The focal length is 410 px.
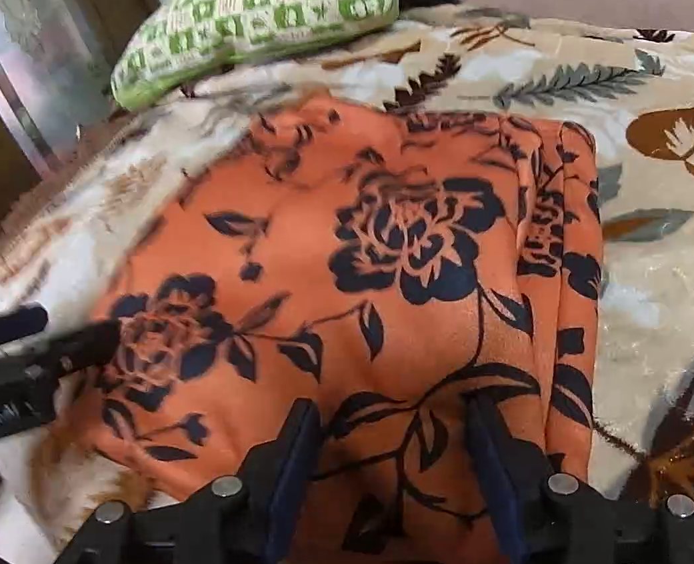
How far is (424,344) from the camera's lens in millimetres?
123

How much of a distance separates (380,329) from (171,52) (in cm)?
63.7

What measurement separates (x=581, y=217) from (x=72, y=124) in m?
1.233

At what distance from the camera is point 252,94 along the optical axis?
0.514m

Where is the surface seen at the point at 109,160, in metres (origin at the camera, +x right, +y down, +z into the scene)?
(-0.386, -0.196, 0.559)

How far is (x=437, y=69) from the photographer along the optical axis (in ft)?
1.324

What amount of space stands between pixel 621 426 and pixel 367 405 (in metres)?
0.113

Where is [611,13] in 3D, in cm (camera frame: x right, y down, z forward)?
(33.8, -36.8, 37.4)

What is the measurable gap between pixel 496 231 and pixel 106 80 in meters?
1.258

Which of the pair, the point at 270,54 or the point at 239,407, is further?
the point at 270,54

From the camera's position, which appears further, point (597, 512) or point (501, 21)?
point (501, 21)

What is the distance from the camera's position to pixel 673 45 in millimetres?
322

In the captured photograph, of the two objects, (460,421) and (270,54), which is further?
(270,54)

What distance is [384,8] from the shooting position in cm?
46.2

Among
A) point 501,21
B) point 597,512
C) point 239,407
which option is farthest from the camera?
point 501,21

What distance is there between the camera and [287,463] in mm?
85

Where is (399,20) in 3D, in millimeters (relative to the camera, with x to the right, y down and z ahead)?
(70, -401, 530)

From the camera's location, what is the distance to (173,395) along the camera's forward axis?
14.3 cm

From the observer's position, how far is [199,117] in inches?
20.13

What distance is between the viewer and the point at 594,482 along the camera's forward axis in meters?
0.126

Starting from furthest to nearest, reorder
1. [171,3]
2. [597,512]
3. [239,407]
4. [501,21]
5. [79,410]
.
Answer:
1. [171,3]
2. [501,21]
3. [79,410]
4. [239,407]
5. [597,512]

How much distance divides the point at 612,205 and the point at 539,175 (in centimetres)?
8.7

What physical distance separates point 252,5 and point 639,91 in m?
0.504
